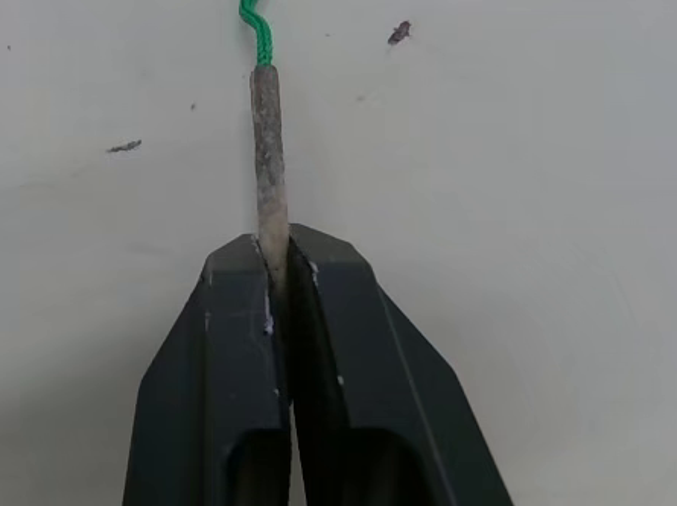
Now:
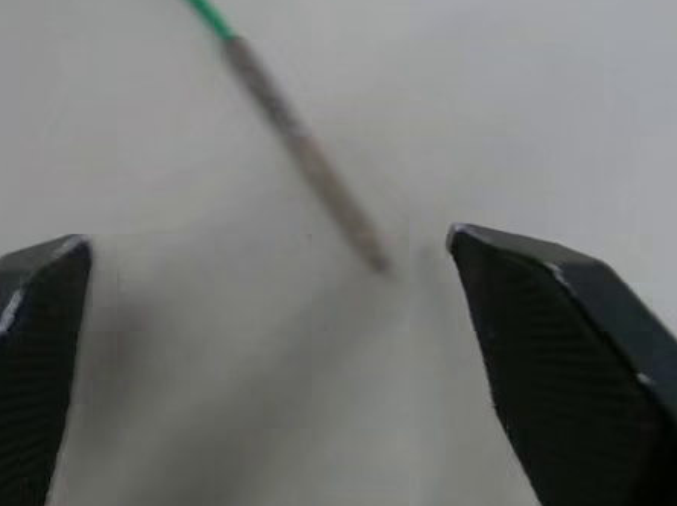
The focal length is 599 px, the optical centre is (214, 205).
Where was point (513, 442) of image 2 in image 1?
on the gripper
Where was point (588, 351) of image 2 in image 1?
on the gripper
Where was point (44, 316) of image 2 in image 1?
on the gripper
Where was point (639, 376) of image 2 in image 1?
on the gripper
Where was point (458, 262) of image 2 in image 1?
on the gripper
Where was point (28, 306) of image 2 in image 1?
on the gripper
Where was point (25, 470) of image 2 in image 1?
on the gripper
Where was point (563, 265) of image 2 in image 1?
on the gripper
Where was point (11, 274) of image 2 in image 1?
on the gripper
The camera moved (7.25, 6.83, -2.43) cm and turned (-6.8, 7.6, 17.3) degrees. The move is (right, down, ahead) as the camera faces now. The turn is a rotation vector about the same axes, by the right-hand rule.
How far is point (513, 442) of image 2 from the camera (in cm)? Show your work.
In image 1: it moves with the camera, so can't triangulate
Estimated depth ~ 8.4 cm
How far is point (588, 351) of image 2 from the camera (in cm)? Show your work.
In image 1: it moves with the camera, so can't triangulate
Estimated depth ~ 6.5 cm
